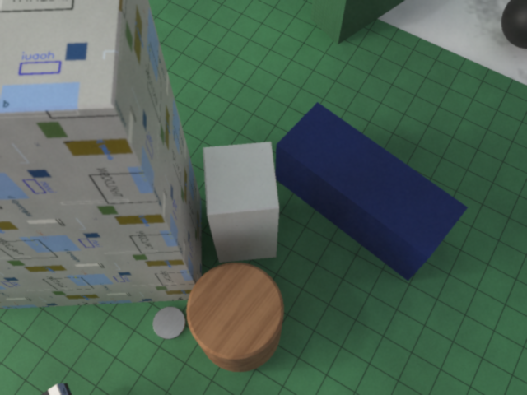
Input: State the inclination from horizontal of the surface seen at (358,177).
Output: Approx. 0 deg.
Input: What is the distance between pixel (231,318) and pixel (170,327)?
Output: Approx. 3 inches.
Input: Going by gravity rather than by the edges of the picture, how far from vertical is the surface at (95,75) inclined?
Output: Approx. 90 deg.
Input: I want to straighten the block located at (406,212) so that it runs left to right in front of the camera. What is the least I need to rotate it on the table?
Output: Approx. 41 deg.
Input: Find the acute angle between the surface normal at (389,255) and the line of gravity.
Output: Approx. 90 deg.
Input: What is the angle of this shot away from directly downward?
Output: Approx. 24 deg.
